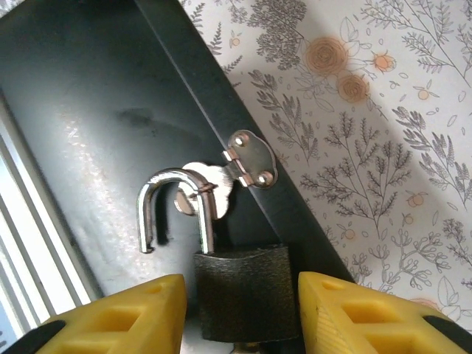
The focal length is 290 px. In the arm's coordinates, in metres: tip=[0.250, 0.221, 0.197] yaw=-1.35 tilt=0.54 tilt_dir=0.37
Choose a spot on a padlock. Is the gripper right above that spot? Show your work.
Padlock: pixel (242, 295)
Going straight down, the gripper lands at: (241, 286)
Error right in the image ≈ 0.001 m
Error up in the image ≈ -0.001 m
Image right, in the arm's axes = (cos(yaw), sin(yaw)) = (cos(-1.35), sin(-1.35)) = (0.219, -0.976)
Image up, in the arm's axes = (-sin(yaw), cos(yaw)) = (0.976, 0.219)
Move = error right × image right + error up × image up = 0.001 × (0.219, -0.976) + (-0.001) × (0.976, 0.219) = (-0.001, -0.001) m
Goal = tip + move = (0.250, 0.221) + (-0.001, -0.001) = (0.249, 0.220) m
Length of the move = √((-0.001)² + (-0.001)²) = 0.001 m
Lined up (within 0.02 m)? 0.001 < 0.02, so yes
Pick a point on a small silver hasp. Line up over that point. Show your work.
Small silver hasp: pixel (251, 163)
Going straight down, the gripper lands at: (241, 286)
Error right in the image ≈ 0.004 m
Error up in the image ≈ 0.041 m
Image right, in the arm's axes = (cos(yaw), sin(yaw)) = (cos(-1.35), sin(-1.35)) = (0.219, -0.976)
Image up, in the arm's axes = (-sin(yaw), cos(yaw)) = (0.976, 0.219)
Move = error right × image right + error up × image up = 0.004 × (0.219, -0.976) + 0.041 × (0.976, 0.219) = (0.041, 0.005) m
Goal = tip + move = (0.250, 0.221) + (0.041, 0.005) = (0.291, 0.226) m
Length of the move = √(0.041² + 0.005²) = 0.041 m
Lined up already (within 0.02 m)? 0.041 ≥ 0.02, so no
